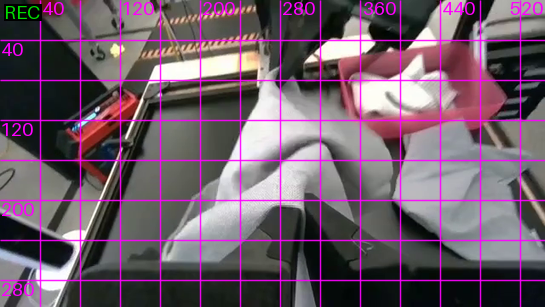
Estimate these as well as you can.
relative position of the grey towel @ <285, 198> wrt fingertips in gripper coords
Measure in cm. Using the gripper's own axes, the move from the fingertips to the grey towel @ <285, 198> is 1 centimetre left, 1 centimetre up and 1 centimetre back.
